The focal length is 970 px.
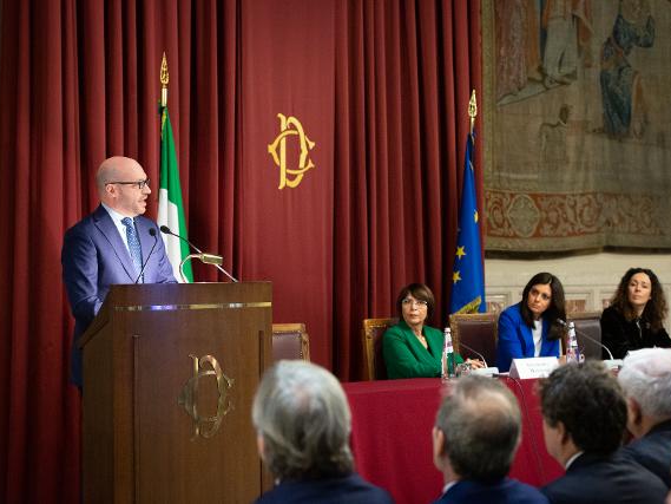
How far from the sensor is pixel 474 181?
7.19 meters

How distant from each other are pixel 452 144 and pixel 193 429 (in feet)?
13.7

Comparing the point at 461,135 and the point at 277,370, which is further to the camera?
the point at 461,135

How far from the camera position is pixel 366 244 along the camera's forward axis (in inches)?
265

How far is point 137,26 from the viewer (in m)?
5.91

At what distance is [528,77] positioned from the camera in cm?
807

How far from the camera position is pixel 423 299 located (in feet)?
18.8

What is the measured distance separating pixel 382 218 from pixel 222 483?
363 cm

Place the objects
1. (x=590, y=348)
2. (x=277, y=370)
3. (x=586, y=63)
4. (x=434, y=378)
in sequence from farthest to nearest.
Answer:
(x=586, y=63)
(x=590, y=348)
(x=434, y=378)
(x=277, y=370)

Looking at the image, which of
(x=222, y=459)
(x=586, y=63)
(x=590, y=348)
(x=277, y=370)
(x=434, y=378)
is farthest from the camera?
(x=586, y=63)

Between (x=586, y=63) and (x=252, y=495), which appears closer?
(x=252, y=495)

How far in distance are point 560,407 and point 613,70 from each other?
6.60 metres

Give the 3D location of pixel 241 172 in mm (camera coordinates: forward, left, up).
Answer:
(6186, 603, 505)

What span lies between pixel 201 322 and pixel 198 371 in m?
0.17

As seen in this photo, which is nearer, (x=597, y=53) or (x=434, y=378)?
(x=434, y=378)

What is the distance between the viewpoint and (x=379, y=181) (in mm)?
6862

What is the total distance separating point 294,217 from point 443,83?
5.51ft

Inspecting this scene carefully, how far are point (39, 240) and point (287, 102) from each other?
1.92 meters

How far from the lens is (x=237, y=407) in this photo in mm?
3525

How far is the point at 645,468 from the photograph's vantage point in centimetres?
262

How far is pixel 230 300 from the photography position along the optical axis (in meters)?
3.53

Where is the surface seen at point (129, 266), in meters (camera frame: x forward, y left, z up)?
(4.43, 0.94, -0.06)

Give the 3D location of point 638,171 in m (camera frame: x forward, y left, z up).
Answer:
(8.58, -2.69, 0.71)
